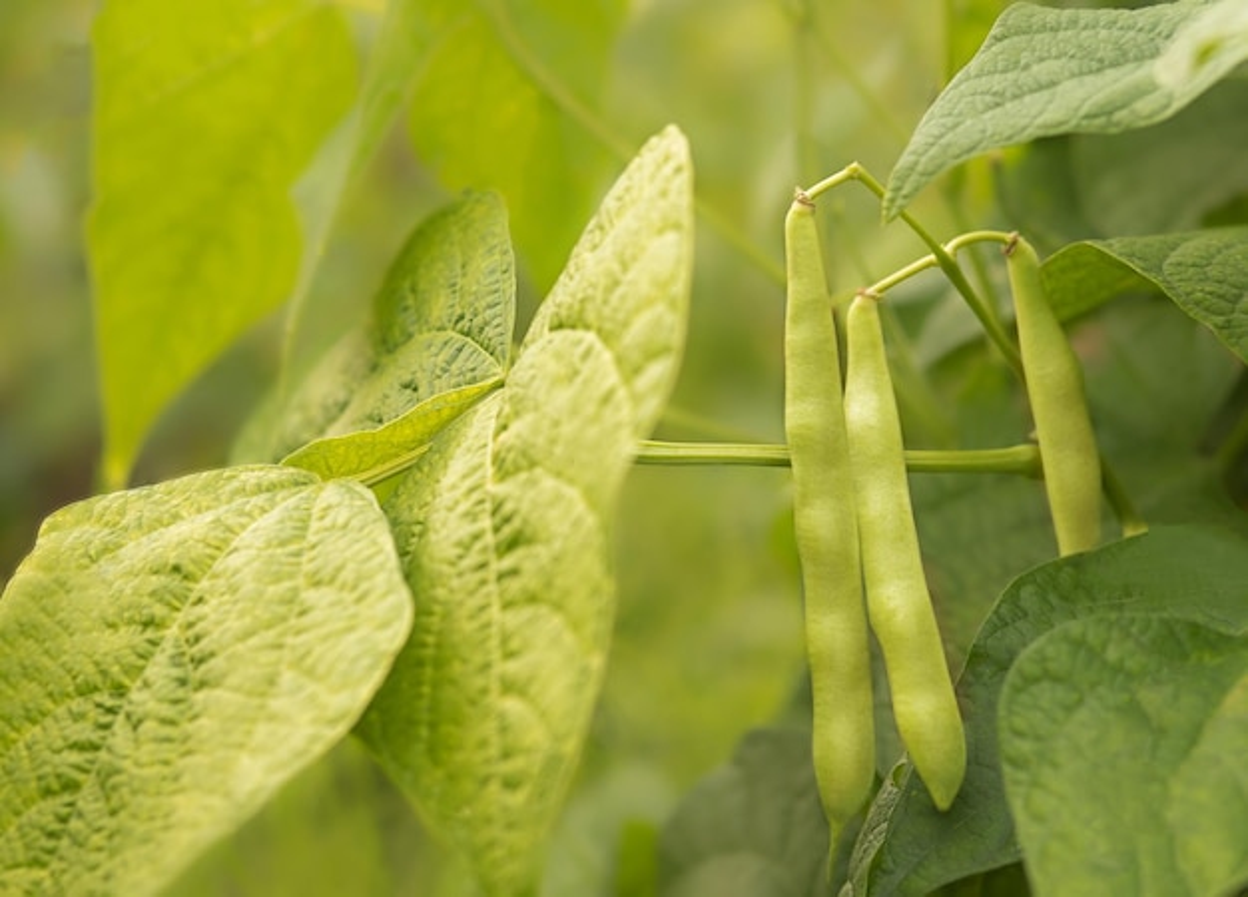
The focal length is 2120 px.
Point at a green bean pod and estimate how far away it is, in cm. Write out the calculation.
Location: (826, 535)
Endpoints: (802, 194), (838, 834)
Apparent size = sqrt((838 - 802)^2 + (834 - 194)^2) = 641 px
Physical size ≈ 10.8 cm
Depth = focal length * physical size / apparent size = 2120 * 10.8 / 641 = 35.7 cm
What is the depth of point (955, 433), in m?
0.498
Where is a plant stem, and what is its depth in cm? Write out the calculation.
Location: (780, 455)
Endpoints: (636, 455), (1039, 463)
Apparent size = sqrt((1039 - 636)^2 + (463 - 455)^2) = 403 px
Physical size ≈ 7.3 cm
Depth = focal length * physical size / apparent size = 2120 * 7.3 / 403 = 38.4 cm
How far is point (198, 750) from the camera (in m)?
0.321
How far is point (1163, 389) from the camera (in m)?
0.497
